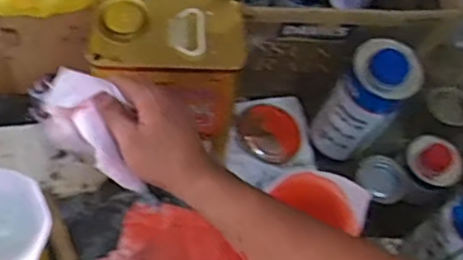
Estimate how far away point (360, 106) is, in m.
0.81
